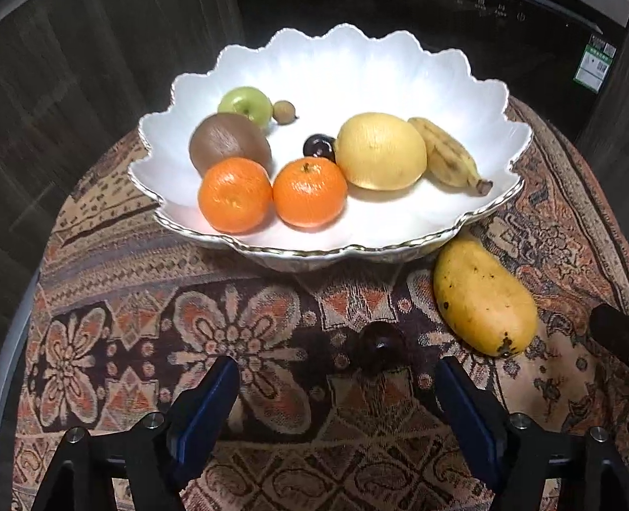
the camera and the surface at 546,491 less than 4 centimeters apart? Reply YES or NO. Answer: NO
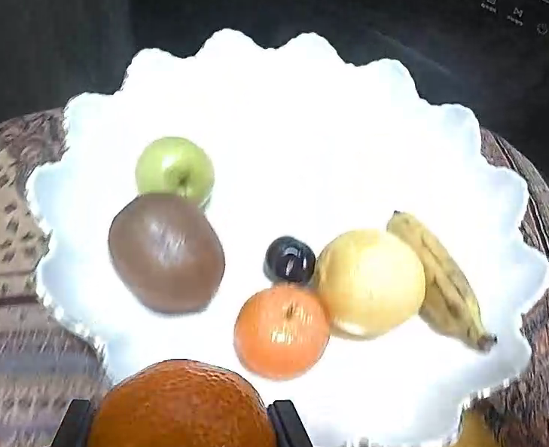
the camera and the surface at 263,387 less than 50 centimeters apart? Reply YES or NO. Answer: YES
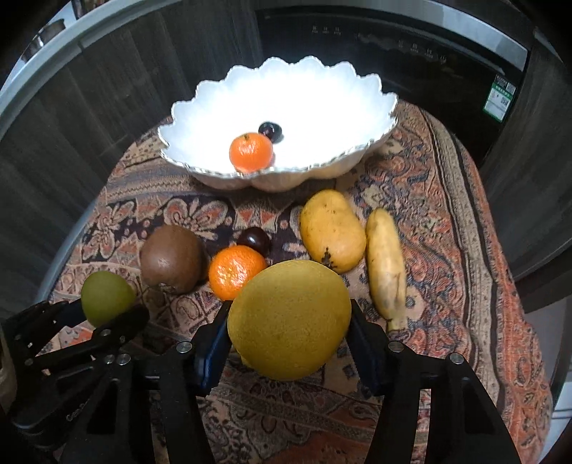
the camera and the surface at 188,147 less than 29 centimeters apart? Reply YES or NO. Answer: YES
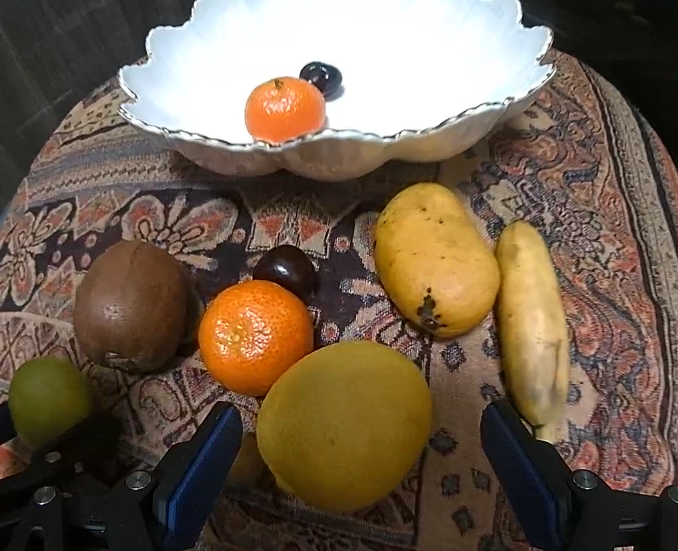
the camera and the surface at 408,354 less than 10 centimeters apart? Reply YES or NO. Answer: NO
